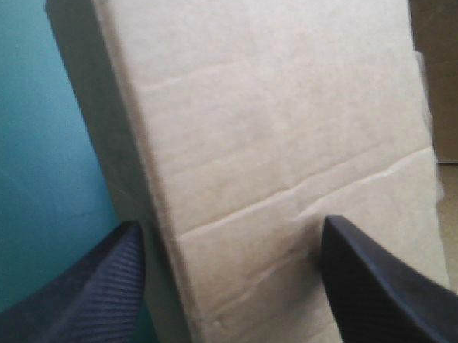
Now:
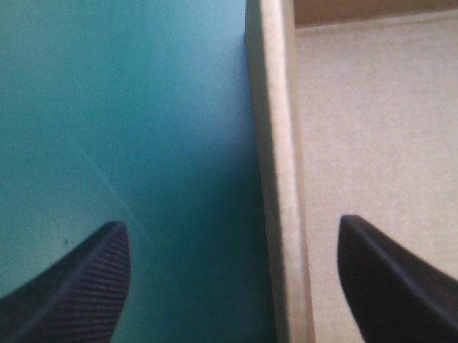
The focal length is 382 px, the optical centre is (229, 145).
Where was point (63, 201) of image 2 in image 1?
out of view
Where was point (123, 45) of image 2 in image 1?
[11, 96]
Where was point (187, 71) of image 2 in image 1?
[53, 107]
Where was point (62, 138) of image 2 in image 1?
out of view
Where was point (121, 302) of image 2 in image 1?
on the gripper
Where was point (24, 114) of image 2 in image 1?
out of view
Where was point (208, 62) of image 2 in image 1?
[64, 101]
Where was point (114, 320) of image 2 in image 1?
on the gripper
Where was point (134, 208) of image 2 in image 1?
[27, 188]
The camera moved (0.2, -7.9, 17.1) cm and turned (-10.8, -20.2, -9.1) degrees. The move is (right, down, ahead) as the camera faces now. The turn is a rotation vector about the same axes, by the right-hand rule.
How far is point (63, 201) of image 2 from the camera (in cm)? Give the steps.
In image 1: out of view, so can't triangulate
Estimated depth ≈ 19.3 cm
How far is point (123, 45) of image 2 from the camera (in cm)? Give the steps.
In image 1: (11, 96)
Lens distortion: small
Without the rotation = (11, 96) rotated by (10.8, 20.2, 9.1) degrees = (174, 9)
Parallax in x = 174 - 123 = 51 px
Pixels from centre = 174 - 229 = -55 px
Depth = (focal length · move right - pixels from centre · move ahead) / parallax = (382 · 0.2 - (-55) · 17.1) / 51 = (76.4 - (-940.5)) / 51 = 1016.9 / 51 = 19.9 cm
